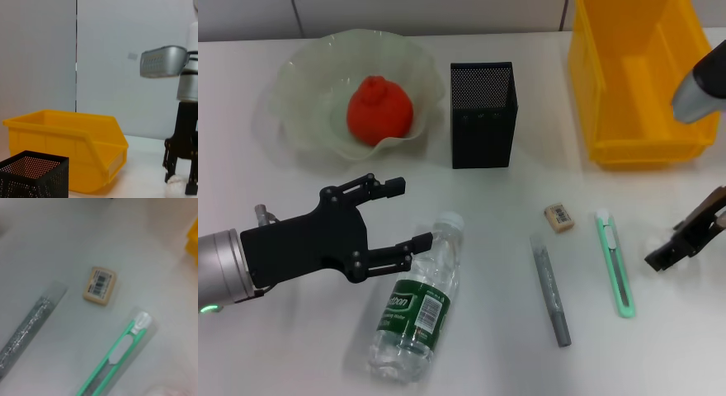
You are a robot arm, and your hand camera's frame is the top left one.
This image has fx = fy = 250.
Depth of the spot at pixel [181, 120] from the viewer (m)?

0.42 meters

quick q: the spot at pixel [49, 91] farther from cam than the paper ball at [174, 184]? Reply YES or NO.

YES

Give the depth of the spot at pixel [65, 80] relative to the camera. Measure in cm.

83 centimeters

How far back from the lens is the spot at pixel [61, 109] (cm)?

82 centimeters

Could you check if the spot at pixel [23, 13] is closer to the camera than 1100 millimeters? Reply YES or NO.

YES

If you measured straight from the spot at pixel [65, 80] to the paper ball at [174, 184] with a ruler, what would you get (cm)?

51 centimeters

